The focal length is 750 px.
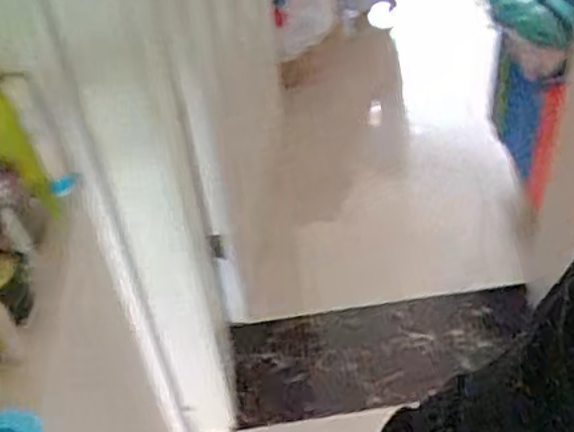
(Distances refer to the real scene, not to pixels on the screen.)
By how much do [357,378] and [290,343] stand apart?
17.4 cm

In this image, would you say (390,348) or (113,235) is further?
(390,348)

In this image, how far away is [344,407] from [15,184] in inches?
42.85

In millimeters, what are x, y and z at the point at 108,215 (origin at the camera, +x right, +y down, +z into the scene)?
(-354, -2, 1517)

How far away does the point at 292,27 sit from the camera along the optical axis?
2.34 m

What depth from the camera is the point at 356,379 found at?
173.9 cm

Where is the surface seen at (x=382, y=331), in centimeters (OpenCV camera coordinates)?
(22.2, 26.6, 173.3)

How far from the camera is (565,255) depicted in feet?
5.12

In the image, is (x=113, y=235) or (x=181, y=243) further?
(x=181, y=243)

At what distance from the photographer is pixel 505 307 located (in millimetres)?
1692

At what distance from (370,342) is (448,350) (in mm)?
177

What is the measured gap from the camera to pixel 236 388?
1689mm

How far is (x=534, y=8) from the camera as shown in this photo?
5.713 feet

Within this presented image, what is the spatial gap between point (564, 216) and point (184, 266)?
844 mm

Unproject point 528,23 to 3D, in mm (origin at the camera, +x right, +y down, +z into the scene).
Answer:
(576, -460, 1744)

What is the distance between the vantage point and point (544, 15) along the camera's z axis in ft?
5.67

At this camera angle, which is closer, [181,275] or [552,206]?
[552,206]

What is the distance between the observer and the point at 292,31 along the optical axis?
92.16 inches

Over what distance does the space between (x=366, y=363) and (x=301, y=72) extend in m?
1.17

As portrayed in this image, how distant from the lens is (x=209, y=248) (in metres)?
1.70

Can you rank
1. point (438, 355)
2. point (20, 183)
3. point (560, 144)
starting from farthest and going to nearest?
point (438, 355) → point (560, 144) → point (20, 183)

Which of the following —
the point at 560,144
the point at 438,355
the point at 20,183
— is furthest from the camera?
the point at 438,355

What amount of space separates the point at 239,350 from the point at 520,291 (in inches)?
26.13
